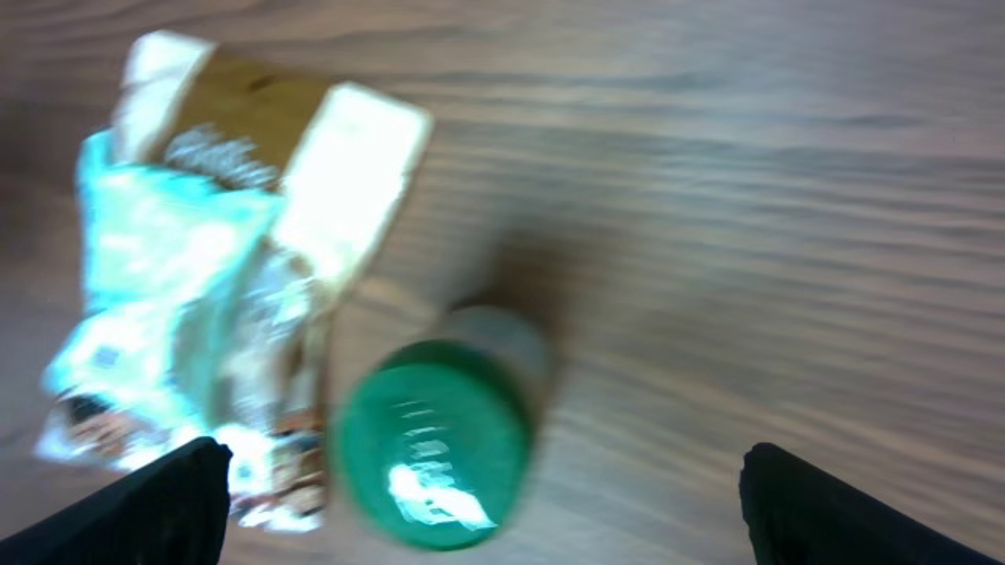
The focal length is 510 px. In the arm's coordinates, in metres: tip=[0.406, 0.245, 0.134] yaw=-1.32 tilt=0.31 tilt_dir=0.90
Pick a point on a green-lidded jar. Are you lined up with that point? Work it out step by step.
Green-lidded jar: at (434, 433)
Going straight down, the gripper lands at: (559, 305)
Error right in the image ≈ -0.029 m
Error up in the image ≈ -0.020 m
Image right, in the arm's axes = (cos(yaw), sin(yaw)) = (cos(-1.32), sin(-1.32)) = (0.248, -0.969)
Image up, in the arm's axes = (-sin(yaw), cos(yaw)) = (0.969, 0.248)
Move = error right * image right + error up * image up = -0.029 * (0.248, -0.969) + (-0.020) * (0.969, 0.248) = (-0.027, 0.023) m
New position = tip + move = (0.406, 0.245) + (-0.027, 0.023) = (0.379, 0.268) m
Length of the move = sqrt((-0.027)^2 + 0.023^2) = 0.035 m
Lined up (within 0.02 m)? 0.035 >= 0.02, so no
